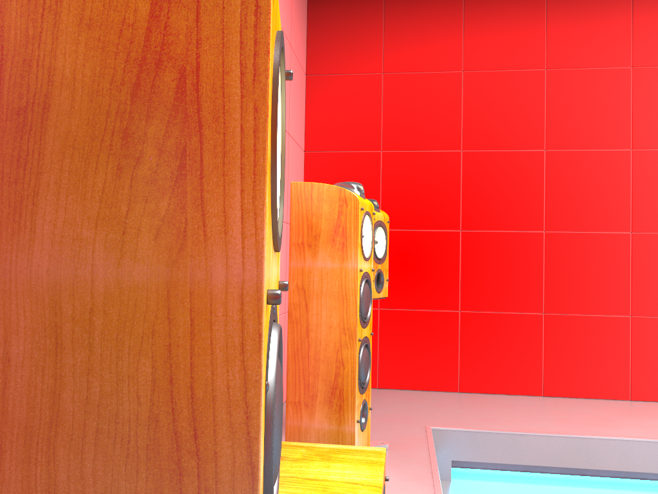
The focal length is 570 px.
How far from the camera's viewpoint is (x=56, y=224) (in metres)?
0.32

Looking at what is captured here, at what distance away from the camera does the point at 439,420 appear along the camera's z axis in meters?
2.87

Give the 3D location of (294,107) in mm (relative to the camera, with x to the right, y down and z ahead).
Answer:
(-202, -819, 3340)

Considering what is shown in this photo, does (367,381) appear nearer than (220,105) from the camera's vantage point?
No

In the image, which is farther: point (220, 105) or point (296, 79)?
point (296, 79)

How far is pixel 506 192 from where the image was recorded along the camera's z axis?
352cm

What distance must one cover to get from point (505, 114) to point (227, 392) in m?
3.52

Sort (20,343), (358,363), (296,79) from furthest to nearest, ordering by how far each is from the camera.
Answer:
1. (296,79)
2. (358,363)
3. (20,343)

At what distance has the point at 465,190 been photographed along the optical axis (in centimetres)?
355

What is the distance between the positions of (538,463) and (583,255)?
135 centimetres

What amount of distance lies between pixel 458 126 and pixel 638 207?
1.17 meters

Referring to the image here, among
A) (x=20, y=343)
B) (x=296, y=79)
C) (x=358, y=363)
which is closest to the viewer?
(x=20, y=343)

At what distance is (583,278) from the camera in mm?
3440

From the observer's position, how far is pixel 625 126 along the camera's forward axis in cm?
344

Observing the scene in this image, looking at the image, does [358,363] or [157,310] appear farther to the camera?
[358,363]

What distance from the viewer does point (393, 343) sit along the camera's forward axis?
3.58 m

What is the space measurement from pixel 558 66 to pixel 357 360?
2.63m

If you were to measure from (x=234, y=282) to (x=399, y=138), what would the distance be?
11.1ft

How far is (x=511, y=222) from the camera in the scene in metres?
3.51

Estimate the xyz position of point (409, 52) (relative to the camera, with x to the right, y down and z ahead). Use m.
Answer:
(0.51, -1.23, 3.62)

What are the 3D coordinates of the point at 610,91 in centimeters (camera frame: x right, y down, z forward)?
(170, -94, 345)

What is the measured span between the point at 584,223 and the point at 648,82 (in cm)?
93

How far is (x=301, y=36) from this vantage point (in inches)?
138
